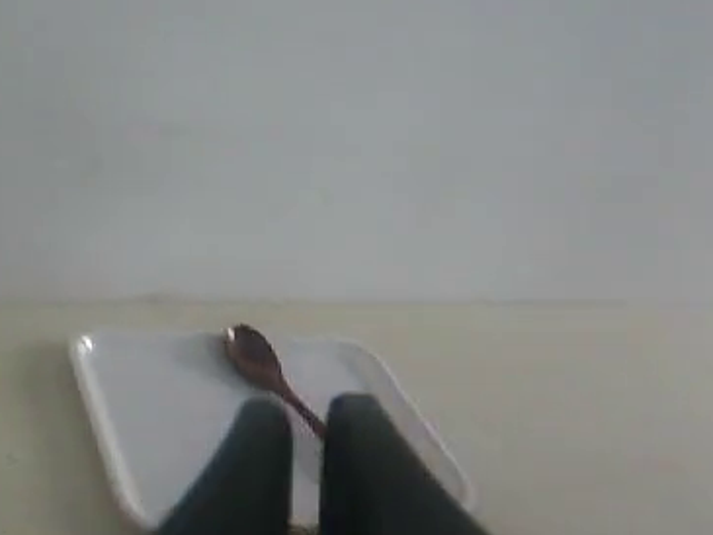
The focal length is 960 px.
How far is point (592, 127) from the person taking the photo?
35.78 inches

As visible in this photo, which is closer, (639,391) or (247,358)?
(247,358)

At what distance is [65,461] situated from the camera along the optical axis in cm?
59.1

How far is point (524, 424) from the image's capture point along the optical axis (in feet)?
2.732

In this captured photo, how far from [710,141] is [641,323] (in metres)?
0.233

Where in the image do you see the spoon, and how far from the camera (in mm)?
(258, 360), 747 mm

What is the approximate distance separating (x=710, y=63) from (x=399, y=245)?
0.341m

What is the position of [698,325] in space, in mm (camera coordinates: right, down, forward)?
(408, 69, 1180)

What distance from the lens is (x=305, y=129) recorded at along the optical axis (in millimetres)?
761

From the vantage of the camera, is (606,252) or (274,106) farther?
(606,252)

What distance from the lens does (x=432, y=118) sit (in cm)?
81.3

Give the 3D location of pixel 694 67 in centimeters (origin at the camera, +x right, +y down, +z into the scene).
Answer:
(31.5, -18.8, 91.9)

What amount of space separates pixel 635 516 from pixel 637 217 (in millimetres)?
358

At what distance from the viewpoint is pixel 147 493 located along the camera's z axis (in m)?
0.593

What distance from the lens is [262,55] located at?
0.702 meters

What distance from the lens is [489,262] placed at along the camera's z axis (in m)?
0.962

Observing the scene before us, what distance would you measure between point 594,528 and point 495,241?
30.7 cm

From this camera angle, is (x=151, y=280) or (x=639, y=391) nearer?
(x=151, y=280)
